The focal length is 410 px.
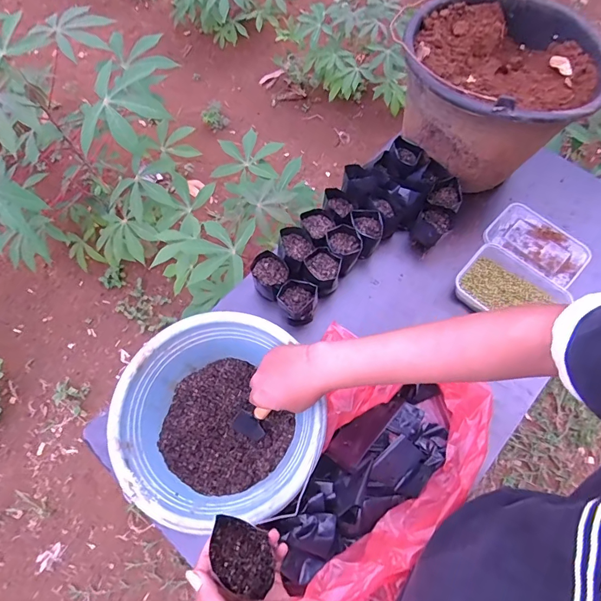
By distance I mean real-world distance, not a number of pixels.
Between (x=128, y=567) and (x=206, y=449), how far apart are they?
3.038 feet

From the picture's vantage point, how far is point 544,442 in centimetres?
132.3

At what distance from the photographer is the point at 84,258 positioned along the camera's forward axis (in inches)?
55.81

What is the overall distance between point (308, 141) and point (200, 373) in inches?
55.26

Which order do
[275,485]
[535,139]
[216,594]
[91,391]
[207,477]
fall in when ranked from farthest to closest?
1. [91,391]
2. [535,139]
3. [207,477]
4. [275,485]
5. [216,594]

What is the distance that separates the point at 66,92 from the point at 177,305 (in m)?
1.18

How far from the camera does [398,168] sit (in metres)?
0.75

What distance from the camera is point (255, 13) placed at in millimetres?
1798

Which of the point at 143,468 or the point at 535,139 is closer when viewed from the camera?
the point at 143,468

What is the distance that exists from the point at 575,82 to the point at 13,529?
1774 millimetres

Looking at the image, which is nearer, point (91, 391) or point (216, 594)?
point (216, 594)

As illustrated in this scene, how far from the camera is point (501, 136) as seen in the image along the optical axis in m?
0.64

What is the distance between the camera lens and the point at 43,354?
1402 mm

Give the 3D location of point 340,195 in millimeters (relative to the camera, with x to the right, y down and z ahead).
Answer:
(71, -186, 729)

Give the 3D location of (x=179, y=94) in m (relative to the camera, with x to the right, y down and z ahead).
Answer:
(-0.548, -0.933, 1.857)

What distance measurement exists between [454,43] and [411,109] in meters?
0.12

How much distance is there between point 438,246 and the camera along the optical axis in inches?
30.24

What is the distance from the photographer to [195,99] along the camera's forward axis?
187.3 cm

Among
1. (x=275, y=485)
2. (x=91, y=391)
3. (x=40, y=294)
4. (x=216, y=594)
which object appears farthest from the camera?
(x=40, y=294)

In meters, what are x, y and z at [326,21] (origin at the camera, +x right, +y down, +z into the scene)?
(0.103, -1.117, 1.644)

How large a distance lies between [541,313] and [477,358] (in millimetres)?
71

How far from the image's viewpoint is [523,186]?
0.81 meters

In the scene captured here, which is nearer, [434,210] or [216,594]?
[216,594]
